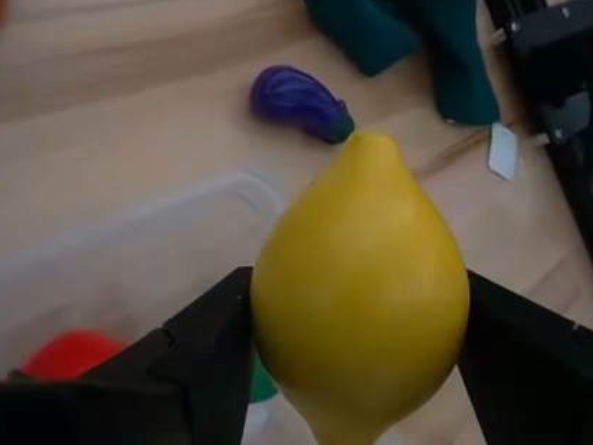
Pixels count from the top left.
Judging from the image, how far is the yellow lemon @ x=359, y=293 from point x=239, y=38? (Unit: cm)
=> Just about 26.1cm.
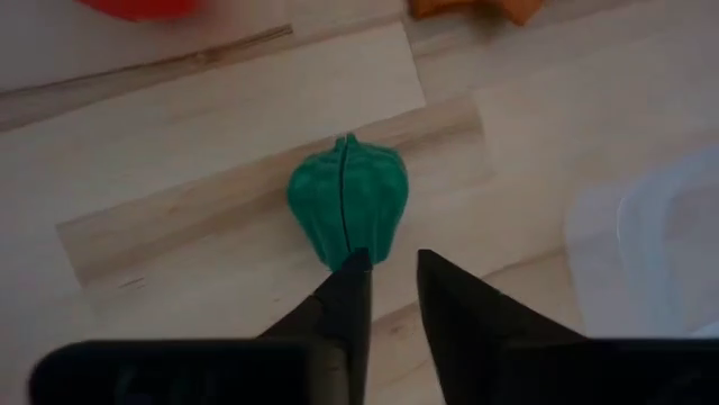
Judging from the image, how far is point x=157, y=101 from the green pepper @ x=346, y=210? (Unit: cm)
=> Just about 10.0cm.
